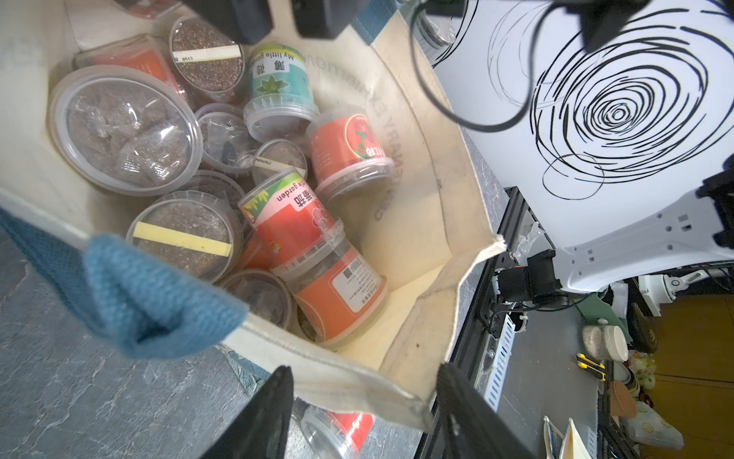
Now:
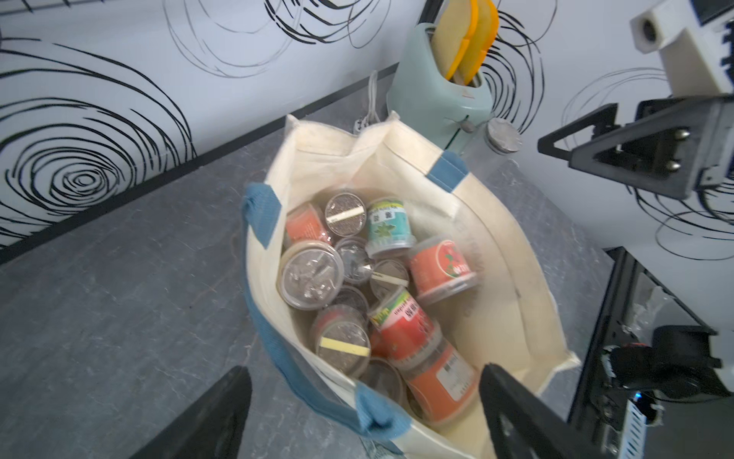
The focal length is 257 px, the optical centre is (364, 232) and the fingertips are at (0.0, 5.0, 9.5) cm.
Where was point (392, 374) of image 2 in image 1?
[278, 291]
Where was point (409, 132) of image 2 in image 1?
out of view
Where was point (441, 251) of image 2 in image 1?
[352, 125]
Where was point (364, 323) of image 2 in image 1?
[230, 214]
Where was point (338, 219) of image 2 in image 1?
[194, 59]
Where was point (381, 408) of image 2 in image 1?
[161, 288]
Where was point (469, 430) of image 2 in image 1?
[368, 343]
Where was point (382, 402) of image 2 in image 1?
[167, 275]
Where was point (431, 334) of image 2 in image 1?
[328, 231]
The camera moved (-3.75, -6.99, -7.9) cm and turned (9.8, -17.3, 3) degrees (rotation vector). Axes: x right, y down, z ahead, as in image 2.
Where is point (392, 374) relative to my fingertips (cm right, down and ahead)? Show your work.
Match in image 1: (278, 291)
Lens distortion: small, but non-square pixels can throw off triangulation
Depth ≈ 31.1 cm
Right of the camera ≈ 3.3 cm
Down from the camera ≈ 16.1 cm
From the fingertips = (right, down, depth) - fingertips = (3.3, 16.1, 31.1) - (0.0, 5.0, 9.5) = (3.3, 11.1, 21.6) cm
Between the fingers? no
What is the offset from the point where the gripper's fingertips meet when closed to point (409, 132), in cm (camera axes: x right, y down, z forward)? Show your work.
Match in image 1: out of view, so can't triangulate
Depth ≈ 28.0 cm
Right of the camera ≈ 4.9 cm
Down from the camera ≈ -10.2 cm
From the fingertips = (right, down, depth) - fingertips = (4.9, -10.2, 28.0) - (0.0, 5.0, 9.5) = (4.9, -15.2, 18.5) cm
Between the fingers? no
